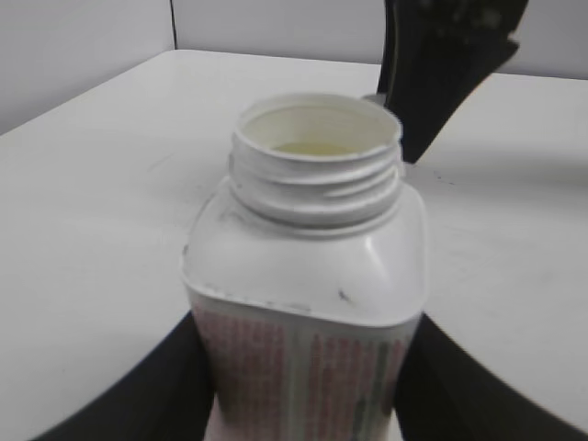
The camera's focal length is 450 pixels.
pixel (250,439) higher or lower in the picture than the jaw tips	lower
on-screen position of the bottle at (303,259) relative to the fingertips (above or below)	above
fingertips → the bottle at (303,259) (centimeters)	4
